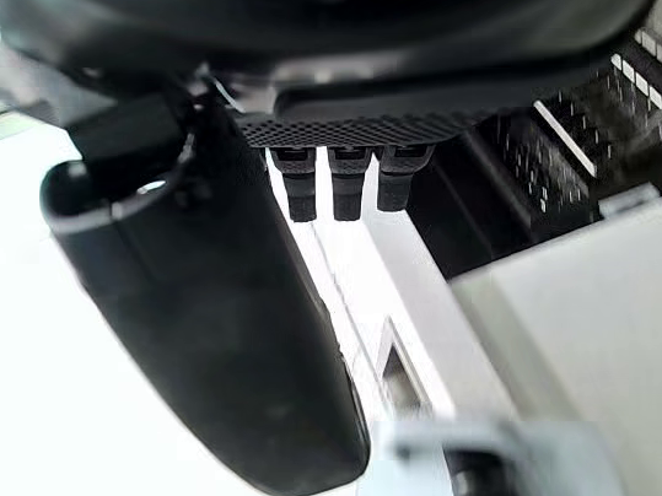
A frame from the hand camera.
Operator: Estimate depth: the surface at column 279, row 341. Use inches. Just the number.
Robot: 2.4
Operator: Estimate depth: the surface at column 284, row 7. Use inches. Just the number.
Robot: 1.6
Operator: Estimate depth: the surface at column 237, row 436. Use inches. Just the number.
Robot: 2.6
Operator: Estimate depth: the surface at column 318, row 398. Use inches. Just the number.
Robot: 2.7
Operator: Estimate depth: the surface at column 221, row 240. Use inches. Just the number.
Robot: 2.1
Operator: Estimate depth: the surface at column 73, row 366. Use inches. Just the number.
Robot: 28.0
